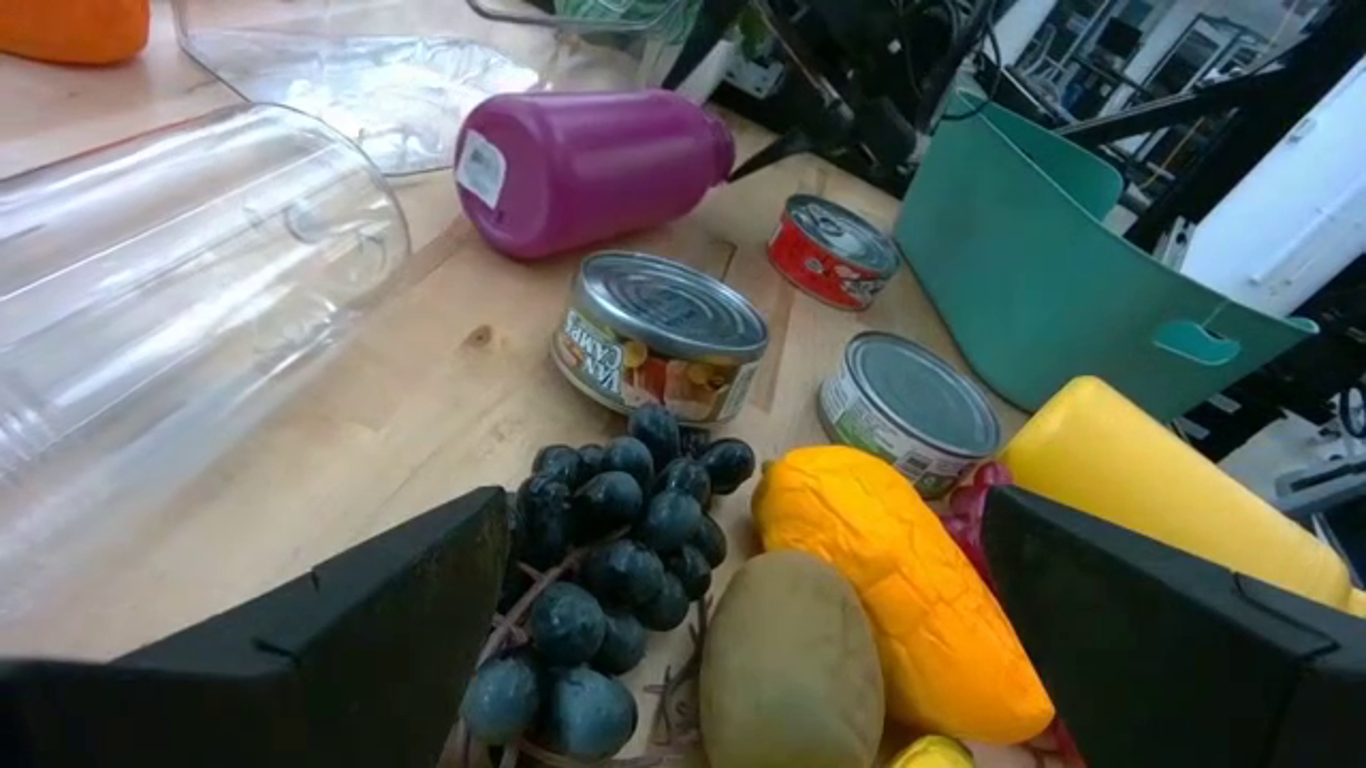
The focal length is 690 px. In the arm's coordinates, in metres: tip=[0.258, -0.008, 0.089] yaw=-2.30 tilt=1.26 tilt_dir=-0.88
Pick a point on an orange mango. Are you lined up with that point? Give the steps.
Orange mango: at (908, 579)
Where the gripper would land if lowered straight down: (604, 706)
Error right in the image ≈ 0.090 m
Error up in the image ≈ 0.054 m
Image right, in the arm's axes = (cos(yaw), sin(yaw)) = (cos(-2.30), sin(-2.30)) = (-0.666, -0.746)
Image up, in the arm's axes = (-sin(yaw), cos(yaw)) = (0.746, -0.666)
Move = error right · image right + error up · image up = 0.090 · (-0.666, -0.746) + 0.054 · (0.746, -0.666) = (-0.020, -0.103) m
Goal = tip + move = (0.258, -0.008) + (-0.020, -0.103) = (0.238, -0.111) m
Distance to move = √((-0.020)² + (-0.103)²) = 0.105 m
Lined up (within 0.02 m)? 0.105 ≥ 0.02, so no
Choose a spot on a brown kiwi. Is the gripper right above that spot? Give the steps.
Brown kiwi: at (790, 662)
Where the gripper would land if lowered straight down: (604, 706)
Error right in the image ≈ 0.046 m
Error up in the image ≈ 0.018 m
Image right, in the arm's axes = (cos(yaw), sin(yaw)) = (cos(-2.30), sin(-2.30)) = (-0.666, -0.746)
Image up, in the arm's axes = (-sin(yaw), cos(yaw)) = (0.746, -0.666)
Move = error right · image right + error up · image up = 0.046 · (-0.666, -0.746) + 0.018 · (0.746, -0.666) = (-0.017, -0.046) m
Goal = tip + move = (0.258, -0.008) + (-0.017, -0.046) = (0.241, -0.054) m
Distance to move = √((-0.017)² + (-0.046)²) = 0.049 m
Lined up (within 0.02 m)? 0.049 ≥ 0.02, so no
